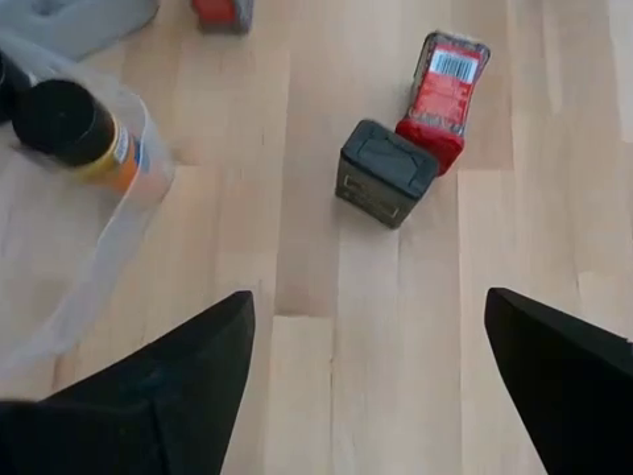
In the wrist cam, what up/down offset separates the end effector's pointing axis from the seasoning jar @ [454, 54]?
That's 70 millimeters up, gripper frame.
what move, relative to the hand itself, reaches the black box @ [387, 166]
Move 25 millimeters right, 3 millimeters up and 165 millimeters forward.
Does reaching the seasoning jar @ [454, 54] mean moving the hand left or right?
That's right.
what's the forward distance to the seasoning jar @ [454, 54] from the fingertips along the approach axis
The seasoning jar @ [454, 54] is 224 millimeters ahead.
